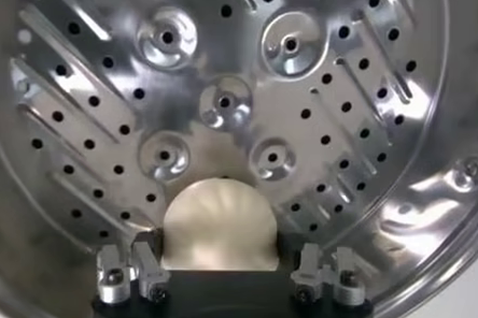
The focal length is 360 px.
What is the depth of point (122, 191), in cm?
24.0
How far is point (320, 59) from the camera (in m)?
0.21
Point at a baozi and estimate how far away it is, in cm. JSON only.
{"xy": [220, 223], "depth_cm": 23.0}
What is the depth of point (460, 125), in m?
0.21
